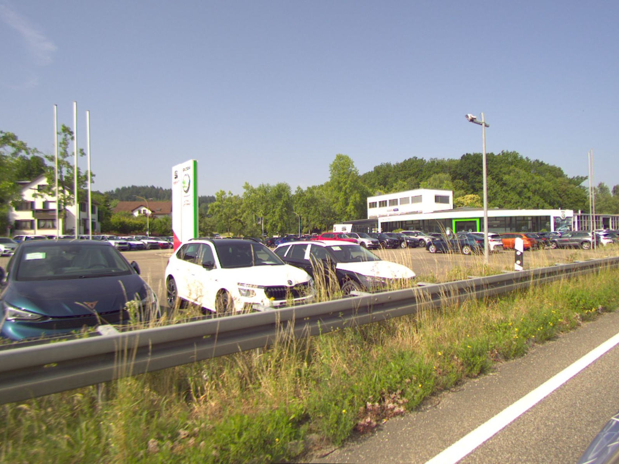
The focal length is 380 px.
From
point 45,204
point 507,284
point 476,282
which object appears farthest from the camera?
point 45,204

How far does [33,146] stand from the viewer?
38898 mm

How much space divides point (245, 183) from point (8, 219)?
37.3m

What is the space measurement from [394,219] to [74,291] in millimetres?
66913

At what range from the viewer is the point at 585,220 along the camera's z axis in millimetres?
77191

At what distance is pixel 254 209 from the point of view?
2884 inches

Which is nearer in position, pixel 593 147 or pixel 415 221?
pixel 593 147

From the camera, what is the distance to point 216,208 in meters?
64.9

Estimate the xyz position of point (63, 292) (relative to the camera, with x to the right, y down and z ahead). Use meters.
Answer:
(-2.87, 0.68, 4.54)

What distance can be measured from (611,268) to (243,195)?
66.8 metres

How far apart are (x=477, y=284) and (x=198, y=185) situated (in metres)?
21.6

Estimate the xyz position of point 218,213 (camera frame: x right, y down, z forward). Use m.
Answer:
(-15.31, -3.09, 65.17)

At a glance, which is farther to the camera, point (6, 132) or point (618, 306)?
point (6, 132)

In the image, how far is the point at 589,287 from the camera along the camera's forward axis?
7.41m

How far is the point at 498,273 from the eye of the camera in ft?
19.2

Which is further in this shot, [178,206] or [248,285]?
[178,206]

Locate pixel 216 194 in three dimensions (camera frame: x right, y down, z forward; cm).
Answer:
(-1639, -638, 6790)

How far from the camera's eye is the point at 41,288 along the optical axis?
4.58 metres

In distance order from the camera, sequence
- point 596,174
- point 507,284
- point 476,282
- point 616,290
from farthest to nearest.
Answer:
point 596,174, point 616,290, point 507,284, point 476,282

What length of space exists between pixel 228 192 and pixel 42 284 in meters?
64.4

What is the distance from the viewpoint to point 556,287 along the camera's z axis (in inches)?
272

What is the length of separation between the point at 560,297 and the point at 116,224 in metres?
69.9

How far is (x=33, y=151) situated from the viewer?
38.6m
